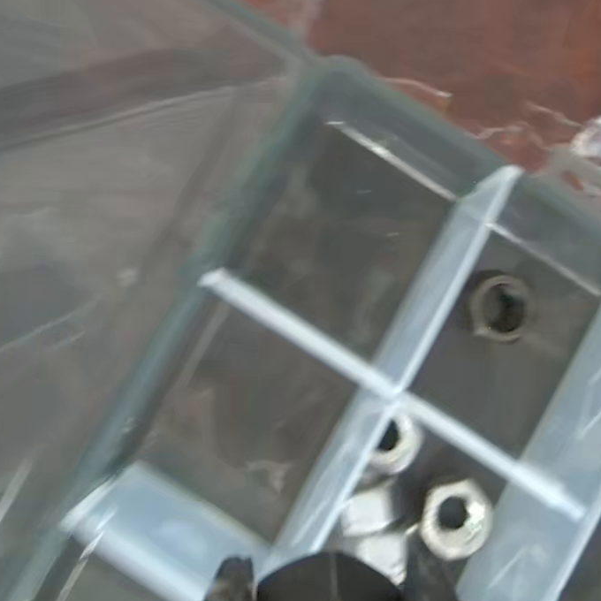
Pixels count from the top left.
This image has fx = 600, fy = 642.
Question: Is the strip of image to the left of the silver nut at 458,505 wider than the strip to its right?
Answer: Yes

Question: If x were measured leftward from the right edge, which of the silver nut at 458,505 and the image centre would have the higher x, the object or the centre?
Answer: The centre

